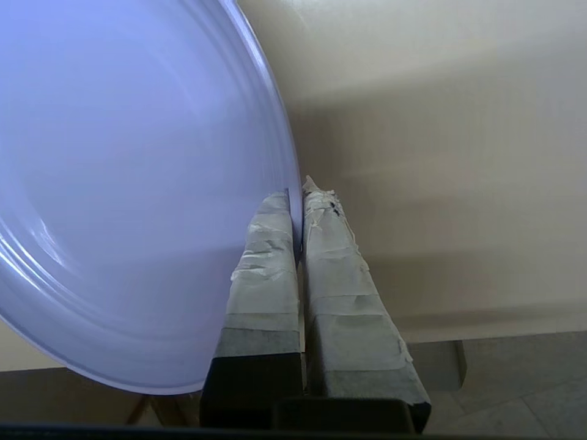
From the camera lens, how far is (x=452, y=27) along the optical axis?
0.145m

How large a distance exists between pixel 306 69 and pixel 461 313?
0.130 m

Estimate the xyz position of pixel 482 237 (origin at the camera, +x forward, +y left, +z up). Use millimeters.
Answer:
(174, -79, -7)

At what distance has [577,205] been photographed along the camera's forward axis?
16.2 cm

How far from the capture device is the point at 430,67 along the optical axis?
0.496 ft

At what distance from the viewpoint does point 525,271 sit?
0.578ft

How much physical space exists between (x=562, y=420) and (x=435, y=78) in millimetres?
1295

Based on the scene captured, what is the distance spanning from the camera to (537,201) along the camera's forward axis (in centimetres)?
16.4

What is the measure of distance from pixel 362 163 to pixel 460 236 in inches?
2.08

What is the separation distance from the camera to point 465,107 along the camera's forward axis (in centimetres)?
15.5

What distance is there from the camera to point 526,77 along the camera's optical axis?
0.484 feet

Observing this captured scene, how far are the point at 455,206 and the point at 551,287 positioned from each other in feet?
0.183

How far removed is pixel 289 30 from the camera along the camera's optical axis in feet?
0.502

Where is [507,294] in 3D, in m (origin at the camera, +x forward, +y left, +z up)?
(0.182, -0.094, -0.033)

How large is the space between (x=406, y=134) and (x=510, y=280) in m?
0.080

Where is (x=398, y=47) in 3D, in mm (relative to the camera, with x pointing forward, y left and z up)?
(150, -39, 64)

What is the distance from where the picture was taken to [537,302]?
0.181m

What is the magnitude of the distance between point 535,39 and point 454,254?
8.7 centimetres
